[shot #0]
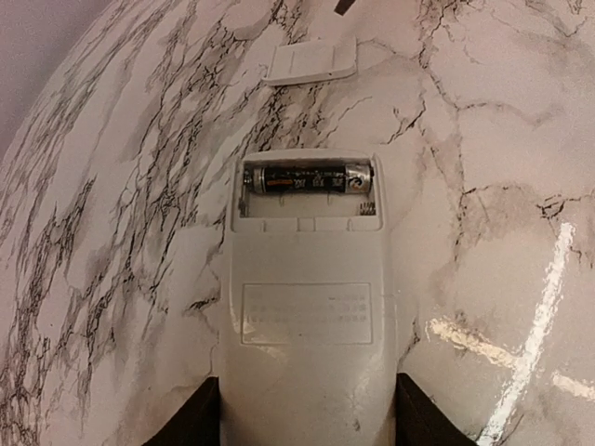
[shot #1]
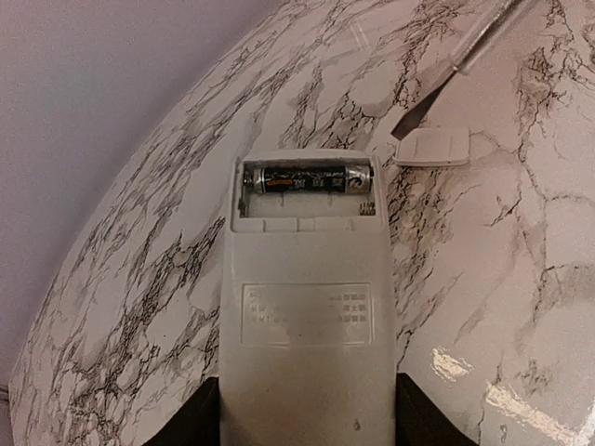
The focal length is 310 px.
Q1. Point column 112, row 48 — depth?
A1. 38.8 cm

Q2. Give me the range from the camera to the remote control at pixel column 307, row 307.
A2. 8.9 cm

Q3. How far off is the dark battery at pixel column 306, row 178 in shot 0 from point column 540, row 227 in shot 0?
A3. 9.1 cm

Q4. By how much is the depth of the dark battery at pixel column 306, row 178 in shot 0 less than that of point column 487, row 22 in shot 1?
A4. 11.3 cm

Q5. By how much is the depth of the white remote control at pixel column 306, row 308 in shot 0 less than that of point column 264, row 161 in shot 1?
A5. 2.3 cm

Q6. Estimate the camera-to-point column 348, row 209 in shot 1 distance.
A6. 10.9 cm

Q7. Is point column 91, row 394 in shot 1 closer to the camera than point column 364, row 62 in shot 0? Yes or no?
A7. no

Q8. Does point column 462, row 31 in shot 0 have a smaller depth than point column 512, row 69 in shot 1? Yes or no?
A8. yes

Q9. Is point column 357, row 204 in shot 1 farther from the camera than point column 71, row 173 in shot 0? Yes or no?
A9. no

